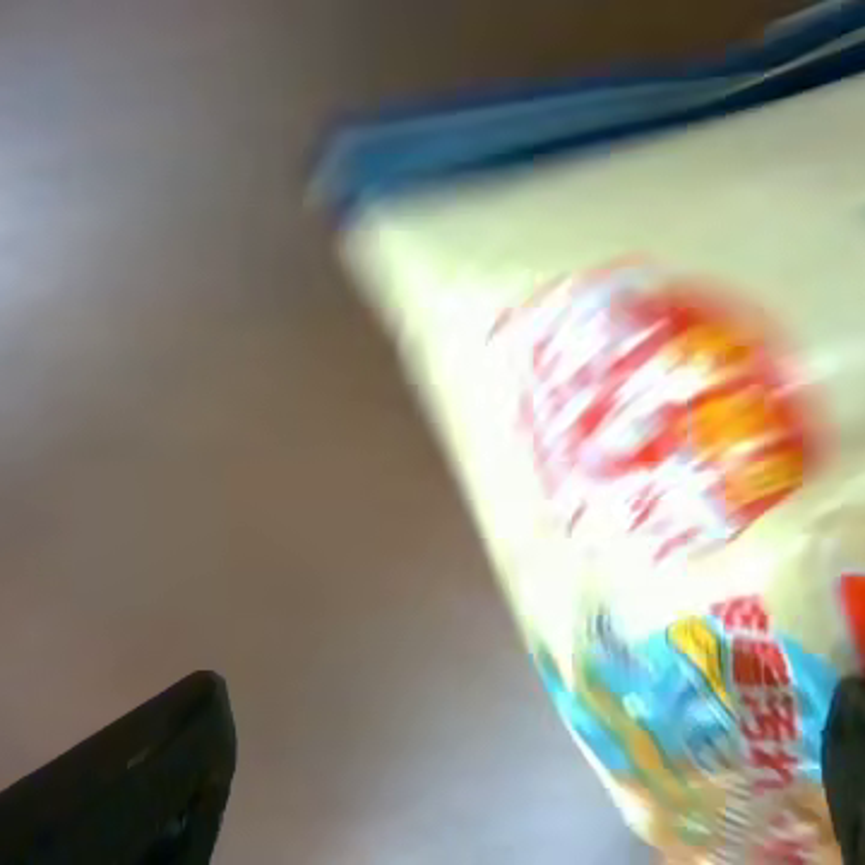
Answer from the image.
Could you estimate how far the packet at (798, 409) is from the camera?
Approximately 8.7 centimetres.
What is the vertical displacement of the packet at (798, 409) from the gripper axis in the end effector's frame?
3.7 centimetres up.
From the jaws, how far left or right is the packet at (798, 409)?
3.0 centimetres to the right.
